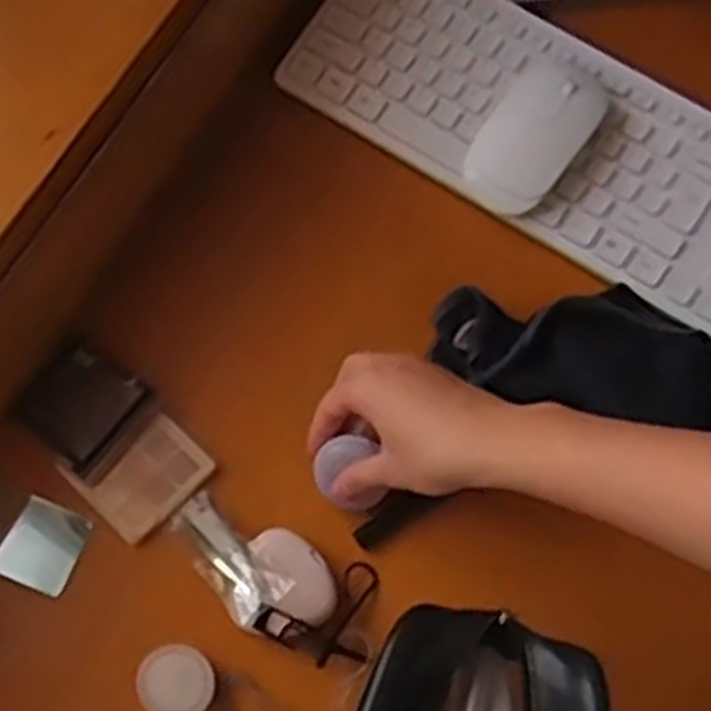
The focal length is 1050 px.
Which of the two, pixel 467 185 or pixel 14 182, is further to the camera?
pixel 467 185

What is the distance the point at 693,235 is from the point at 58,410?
1.362 feet

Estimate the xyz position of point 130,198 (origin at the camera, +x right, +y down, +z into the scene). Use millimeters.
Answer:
(-146, -101, 689)

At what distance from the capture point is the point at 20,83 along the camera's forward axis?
1.923 ft

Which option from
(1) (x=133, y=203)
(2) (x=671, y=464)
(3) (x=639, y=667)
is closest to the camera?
(2) (x=671, y=464)

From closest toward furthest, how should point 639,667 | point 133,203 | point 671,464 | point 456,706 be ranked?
point 671,464 < point 456,706 < point 639,667 < point 133,203

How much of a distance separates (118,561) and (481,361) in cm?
25.0

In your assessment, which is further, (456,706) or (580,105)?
(580,105)

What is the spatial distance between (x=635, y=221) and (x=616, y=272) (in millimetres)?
37

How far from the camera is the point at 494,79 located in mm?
713

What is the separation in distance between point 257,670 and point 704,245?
1.270ft

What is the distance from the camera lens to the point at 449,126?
710mm

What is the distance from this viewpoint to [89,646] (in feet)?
1.98

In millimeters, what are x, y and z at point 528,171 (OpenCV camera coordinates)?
(110, -116, 692)

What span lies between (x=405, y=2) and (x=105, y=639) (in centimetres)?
46.1

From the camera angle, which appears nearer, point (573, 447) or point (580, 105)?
point (573, 447)

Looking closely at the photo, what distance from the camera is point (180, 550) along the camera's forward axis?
0.62m

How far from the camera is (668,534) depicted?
471mm

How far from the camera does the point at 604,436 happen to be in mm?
496

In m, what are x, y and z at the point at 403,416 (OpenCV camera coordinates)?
(0.025, 0.033, 0.558)

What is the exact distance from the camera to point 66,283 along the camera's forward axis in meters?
0.66

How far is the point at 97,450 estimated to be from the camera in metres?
0.63

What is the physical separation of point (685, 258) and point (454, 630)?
11.63 inches
